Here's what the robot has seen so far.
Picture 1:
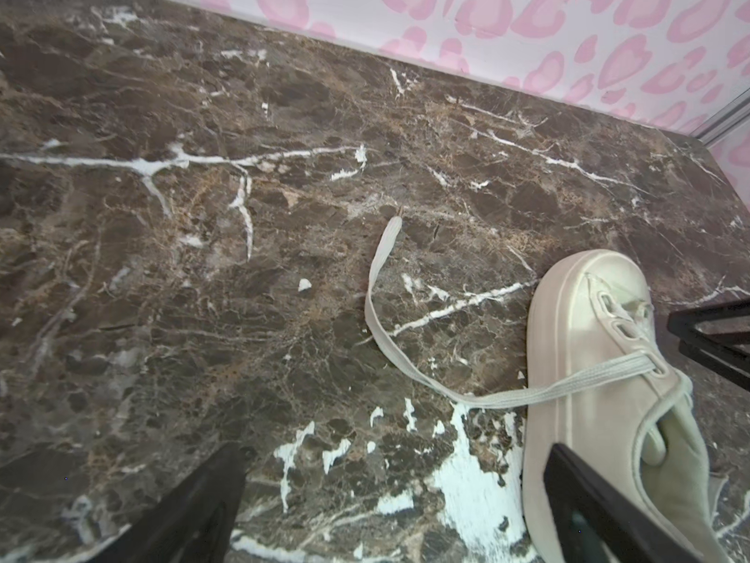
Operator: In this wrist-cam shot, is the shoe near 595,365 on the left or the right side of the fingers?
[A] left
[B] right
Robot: B
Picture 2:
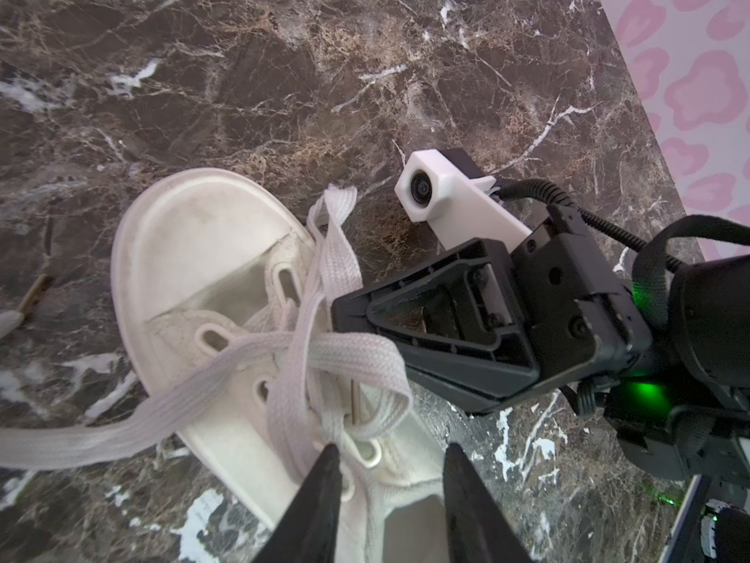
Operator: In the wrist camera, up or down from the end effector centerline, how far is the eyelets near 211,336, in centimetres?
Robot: up: 1.0 centimeters
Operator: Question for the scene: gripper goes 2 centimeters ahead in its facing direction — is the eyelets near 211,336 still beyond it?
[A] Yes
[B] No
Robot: A
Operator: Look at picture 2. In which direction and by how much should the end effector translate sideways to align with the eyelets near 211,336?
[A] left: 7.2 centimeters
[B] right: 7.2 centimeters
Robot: A
